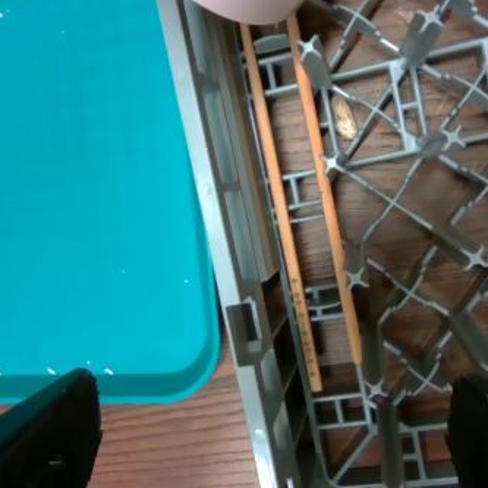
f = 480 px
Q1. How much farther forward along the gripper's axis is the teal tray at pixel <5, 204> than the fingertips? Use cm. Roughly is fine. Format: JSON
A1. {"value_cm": 25}

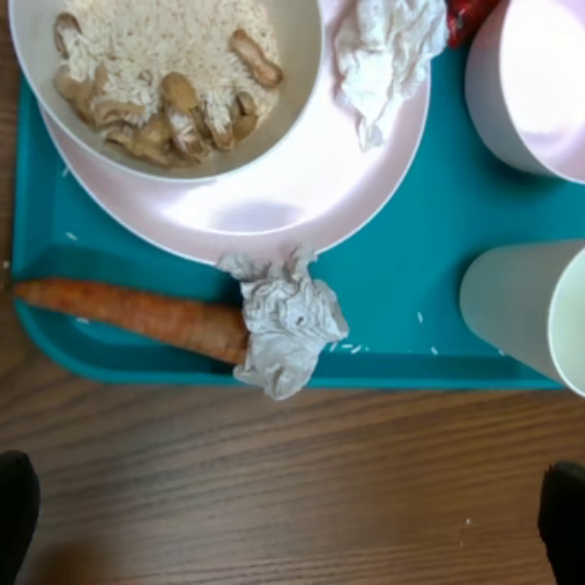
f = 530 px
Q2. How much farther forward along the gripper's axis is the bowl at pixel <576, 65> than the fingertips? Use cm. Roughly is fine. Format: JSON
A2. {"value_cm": 27}

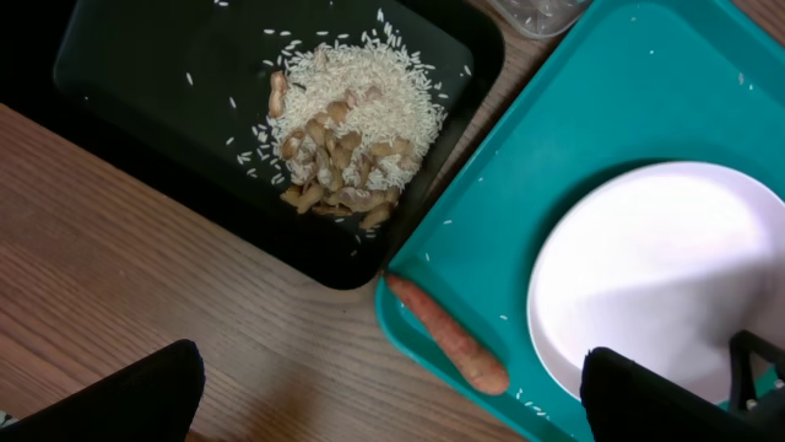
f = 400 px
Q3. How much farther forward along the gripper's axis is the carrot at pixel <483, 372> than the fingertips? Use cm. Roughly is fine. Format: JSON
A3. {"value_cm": 13}

